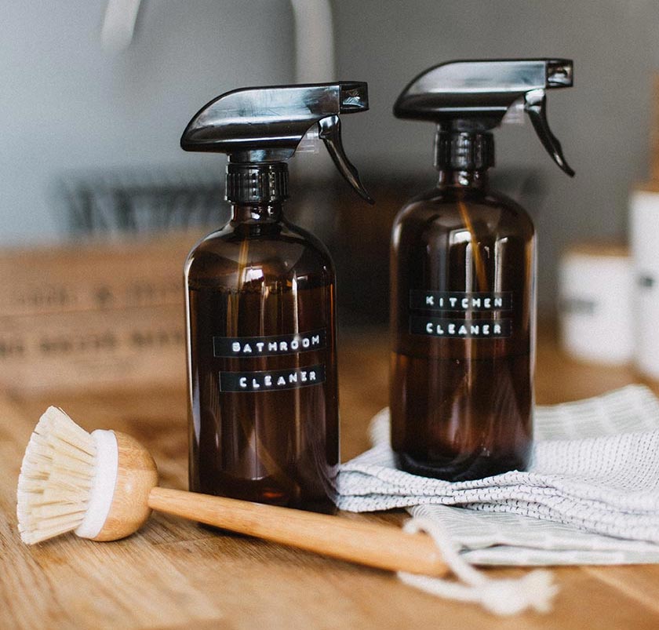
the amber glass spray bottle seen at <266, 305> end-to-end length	20.2 cm
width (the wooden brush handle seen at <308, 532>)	1.7 cm
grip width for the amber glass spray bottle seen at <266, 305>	7.1 cm
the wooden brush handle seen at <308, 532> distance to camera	68.0 cm
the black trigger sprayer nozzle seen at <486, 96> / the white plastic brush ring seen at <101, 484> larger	the black trigger sprayer nozzle
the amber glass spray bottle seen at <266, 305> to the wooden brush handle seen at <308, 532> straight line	11.1 cm
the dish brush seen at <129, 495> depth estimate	70.6 cm
